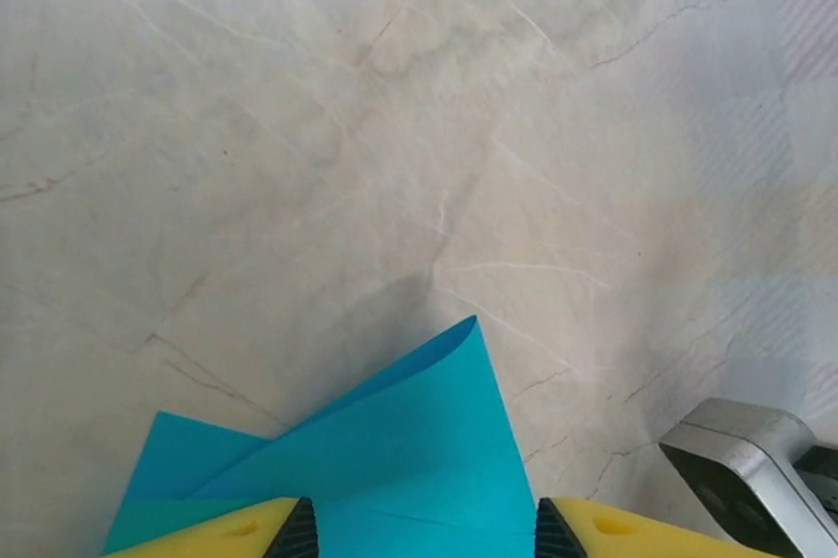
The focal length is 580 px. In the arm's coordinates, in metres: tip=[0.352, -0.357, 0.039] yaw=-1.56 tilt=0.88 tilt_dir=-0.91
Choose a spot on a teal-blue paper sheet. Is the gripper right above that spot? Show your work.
Teal-blue paper sheet: pixel (406, 465)
Where the gripper would land: (363, 505)
Error right in the picture ≈ 0.010 m
Error up in the picture ≈ 0.006 m
Picture right, in the arm's axes = (cos(yaw), sin(yaw)) = (cos(-1.56), sin(-1.56)) = (0.011, -1.000)
Picture up, in the arm's axes = (-sin(yaw), cos(yaw)) = (1.000, 0.011)
Move = error right × picture right + error up × picture up = 0.010 × (0.011, -1.000) + 0.006 × (1.000, 0.011) = (0.006, -0.010) m
Goal = tip + move = (0.352, -0.357) + (0.006, -0.010) = (0.358, -0.367) m
Length of the move = √(0.006² + (-0.010)²) = 0.012 m
Lined up (within 0.02 m)? 0.012 < 0.02, so yes
